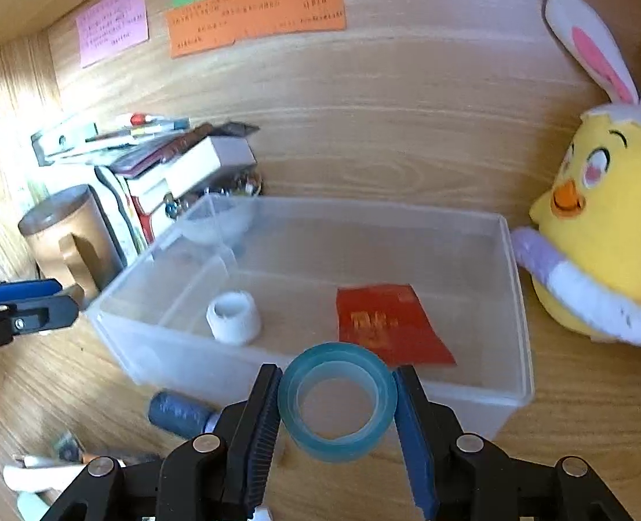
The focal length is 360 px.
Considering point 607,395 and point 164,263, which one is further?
point 164,263

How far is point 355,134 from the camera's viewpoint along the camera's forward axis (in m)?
0.342

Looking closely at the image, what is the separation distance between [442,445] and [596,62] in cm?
29.7

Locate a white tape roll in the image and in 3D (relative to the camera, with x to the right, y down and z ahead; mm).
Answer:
(234,318), at (-61, 40, 247)

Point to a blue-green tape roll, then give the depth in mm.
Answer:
(338, 402), 173 mm

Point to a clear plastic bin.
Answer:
[515, 367]

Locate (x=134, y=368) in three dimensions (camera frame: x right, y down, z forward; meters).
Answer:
(-0.138, 0.077, 0.230)

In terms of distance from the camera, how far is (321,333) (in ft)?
0.868

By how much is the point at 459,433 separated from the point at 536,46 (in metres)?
0.315

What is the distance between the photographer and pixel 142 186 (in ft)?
1.109

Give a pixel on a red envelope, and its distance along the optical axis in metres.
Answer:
[388,324], 0.207 metres

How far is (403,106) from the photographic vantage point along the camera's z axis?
31.0cm

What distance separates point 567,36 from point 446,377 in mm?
288

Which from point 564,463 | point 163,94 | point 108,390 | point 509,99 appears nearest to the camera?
point 564,463

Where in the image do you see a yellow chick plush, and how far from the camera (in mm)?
[625,234], 155 mm

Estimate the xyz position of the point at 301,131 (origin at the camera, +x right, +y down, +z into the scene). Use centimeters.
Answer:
(-2.1, -13.5, 35.8)

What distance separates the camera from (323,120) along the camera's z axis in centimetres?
34.4

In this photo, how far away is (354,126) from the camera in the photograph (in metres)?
0.337

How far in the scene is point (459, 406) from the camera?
137mm

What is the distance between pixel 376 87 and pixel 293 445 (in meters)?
0.304

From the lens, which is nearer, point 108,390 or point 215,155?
point 108,390

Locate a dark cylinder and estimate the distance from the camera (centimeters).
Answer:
(182, 414), 19.0 centimeters

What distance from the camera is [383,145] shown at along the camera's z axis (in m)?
0.338
